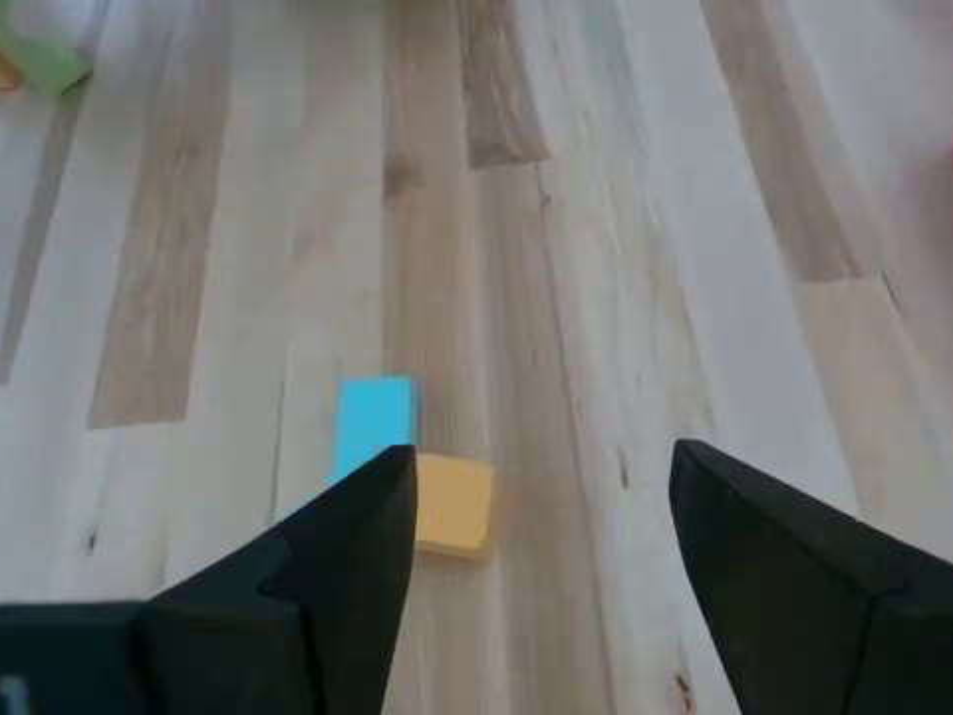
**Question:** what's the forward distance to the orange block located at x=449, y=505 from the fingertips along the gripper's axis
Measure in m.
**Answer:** Approx. 0.09 meters.

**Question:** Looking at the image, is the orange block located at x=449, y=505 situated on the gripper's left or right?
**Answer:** Pretty sure it's left.

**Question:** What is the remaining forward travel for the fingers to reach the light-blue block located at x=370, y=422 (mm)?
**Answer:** Roughly 128 millimeters ahead of the tips.

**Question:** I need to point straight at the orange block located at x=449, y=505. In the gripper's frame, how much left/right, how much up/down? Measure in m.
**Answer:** Move 0.02 meters left and 0.06 meters down.

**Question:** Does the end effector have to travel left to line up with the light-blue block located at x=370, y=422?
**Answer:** Yes

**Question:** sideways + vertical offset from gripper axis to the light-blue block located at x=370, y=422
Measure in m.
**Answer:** You'd move 0.05 meters left and 0.05 meters down.

